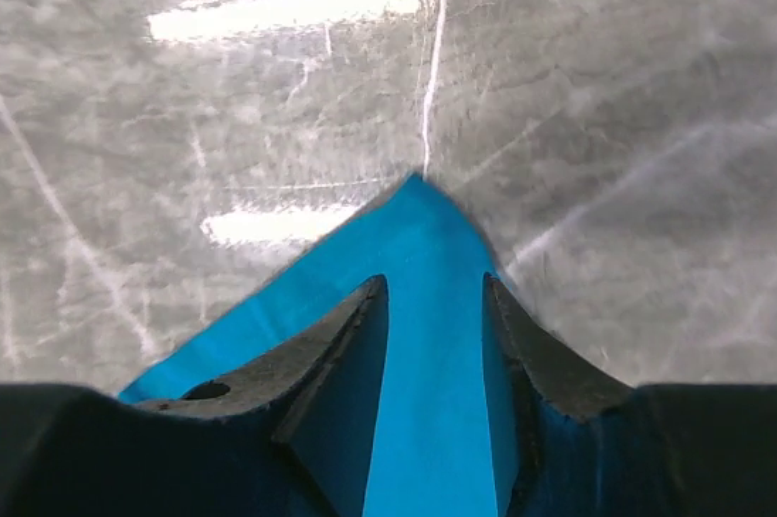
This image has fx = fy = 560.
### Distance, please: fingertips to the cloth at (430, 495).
0.122 m.

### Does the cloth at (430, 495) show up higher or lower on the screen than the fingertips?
Lower.

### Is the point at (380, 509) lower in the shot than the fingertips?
Yes.

